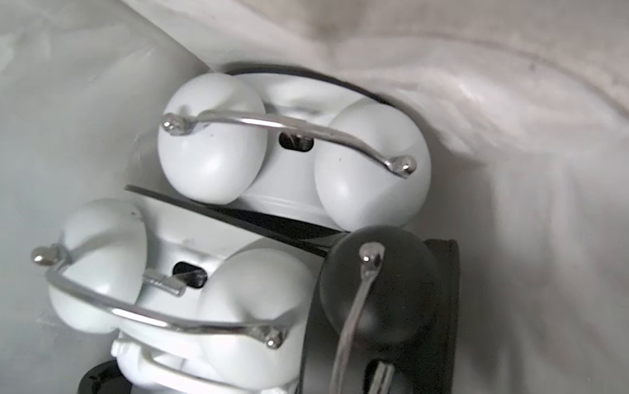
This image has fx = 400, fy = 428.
Could you work out the distance between the surface at <226, 385> and the surface at <282, 210> in cm? A rough figure will do. -> 7
How far is the surface at <301, 385> away from the surface at <262, 186> in cm? A rough figure will do. -> 7
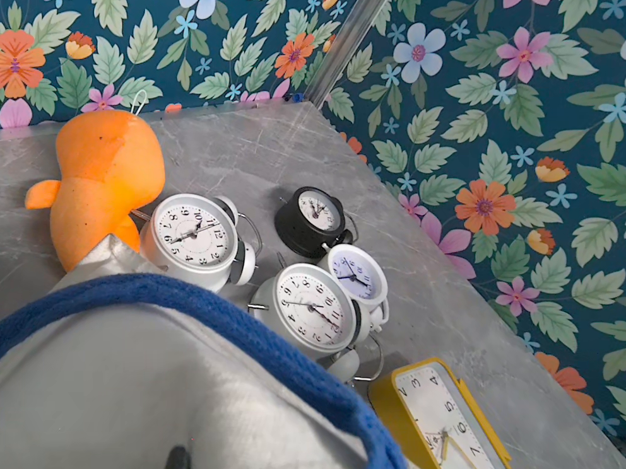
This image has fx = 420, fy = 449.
Could you work out the distance between the surface at <385, 60> and the surface at <470, 159> in cm? A rough figure will do. -> 21
How far is the surface at <524, 112> away from the surface at <430, 294> in cm? A rough figure will do. -> 28
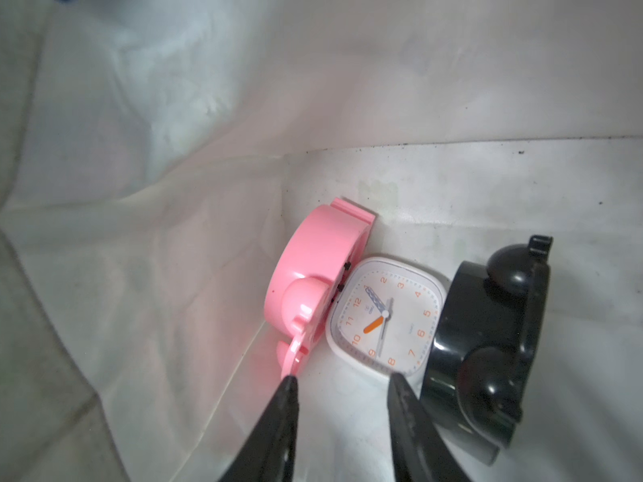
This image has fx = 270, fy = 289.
Could you work out the distance between the surface at <301, 403> and the surface at <312, 226> in cm? A rough figure will do. -> 13
How far is the surface at <324, 274> away from the white square alarm clock near <388, 317> in cm? A rough figure will do. -> 6
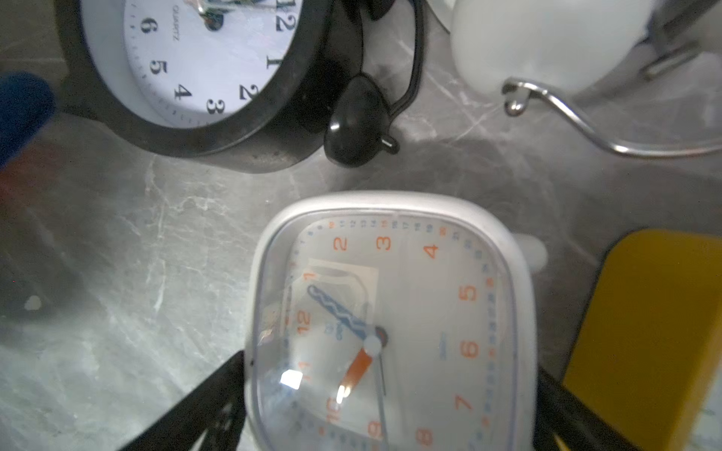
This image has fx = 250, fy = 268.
Could you work out the distance between the surface at <103, 299> and the surface at <187, 227> in cm? A rough figure will do. -> 7
How far is the yellow clock near <645, 332> away from the surface at <486, 155> in cm? A rough figure will do. -> 8
